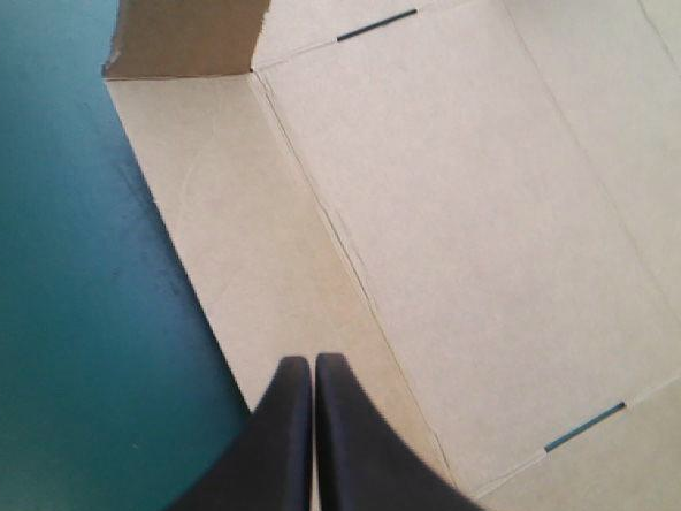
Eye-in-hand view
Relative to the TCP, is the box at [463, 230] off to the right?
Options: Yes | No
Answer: Yes
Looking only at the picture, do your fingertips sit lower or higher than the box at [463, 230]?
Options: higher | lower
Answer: lower
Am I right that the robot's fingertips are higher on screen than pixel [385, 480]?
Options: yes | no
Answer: yes
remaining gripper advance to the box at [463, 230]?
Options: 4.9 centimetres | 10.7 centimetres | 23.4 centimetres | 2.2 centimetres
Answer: 23.4 centimetres
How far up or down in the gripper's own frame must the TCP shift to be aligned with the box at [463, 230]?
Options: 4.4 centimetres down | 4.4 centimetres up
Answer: 4.4 centimetres down
